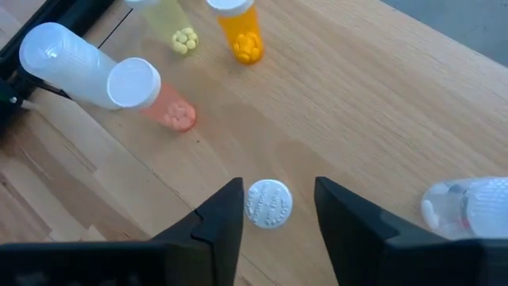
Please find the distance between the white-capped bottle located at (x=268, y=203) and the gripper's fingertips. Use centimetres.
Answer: 1.1
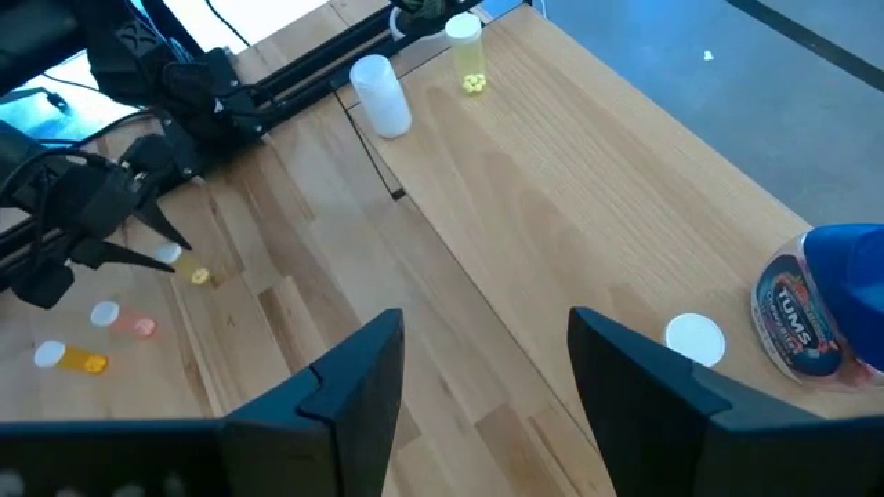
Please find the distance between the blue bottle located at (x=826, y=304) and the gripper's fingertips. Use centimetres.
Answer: 18.1
